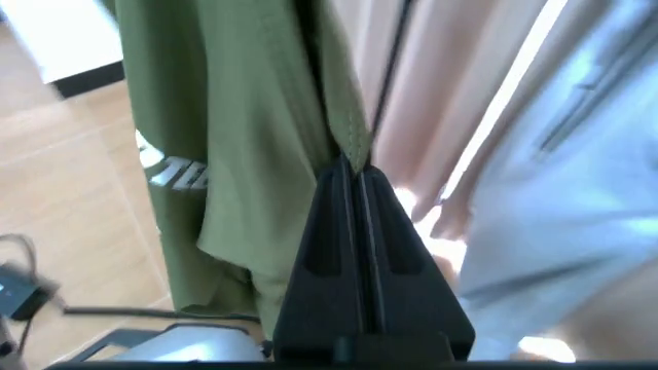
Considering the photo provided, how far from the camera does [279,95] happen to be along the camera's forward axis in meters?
0.124
